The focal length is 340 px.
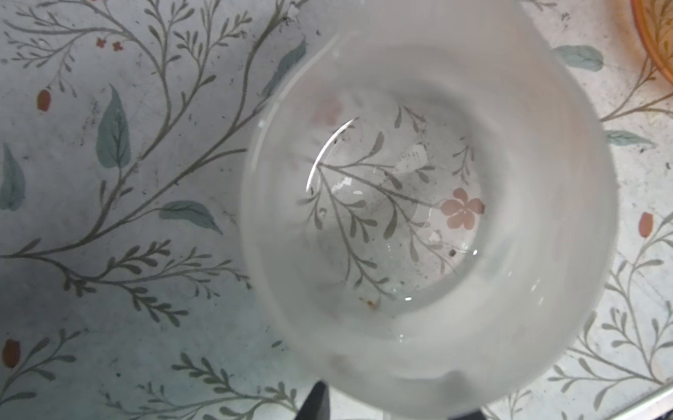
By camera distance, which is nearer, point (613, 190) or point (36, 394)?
point (613, 190)

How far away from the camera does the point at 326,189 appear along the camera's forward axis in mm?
154

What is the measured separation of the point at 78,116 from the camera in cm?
16.1

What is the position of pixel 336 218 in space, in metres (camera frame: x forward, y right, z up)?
(0.153, 0.001, -0.004)

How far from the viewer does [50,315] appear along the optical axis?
16.6cm

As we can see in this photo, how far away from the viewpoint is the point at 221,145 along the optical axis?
0.16m

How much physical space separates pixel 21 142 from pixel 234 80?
0.298 feet

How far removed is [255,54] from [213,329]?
0.371 feet

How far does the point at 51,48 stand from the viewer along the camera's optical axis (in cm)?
16.0

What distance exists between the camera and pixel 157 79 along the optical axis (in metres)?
0.16

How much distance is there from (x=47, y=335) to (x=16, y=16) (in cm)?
12.5

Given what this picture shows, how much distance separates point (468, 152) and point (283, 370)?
0.400 feet

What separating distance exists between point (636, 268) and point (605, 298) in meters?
0.02

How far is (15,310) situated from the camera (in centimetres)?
16.7

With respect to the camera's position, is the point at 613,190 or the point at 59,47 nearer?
the point at 613,190

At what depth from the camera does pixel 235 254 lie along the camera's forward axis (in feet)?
0.52

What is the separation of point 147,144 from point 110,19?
51 millimetres

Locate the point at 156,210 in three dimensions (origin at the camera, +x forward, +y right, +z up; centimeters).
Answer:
(16.0, -7.5, 0.0)

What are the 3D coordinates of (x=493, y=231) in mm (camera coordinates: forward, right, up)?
(144, 70, -9)

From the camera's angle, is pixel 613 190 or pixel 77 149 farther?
pixel 77 149

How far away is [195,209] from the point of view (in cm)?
15.8
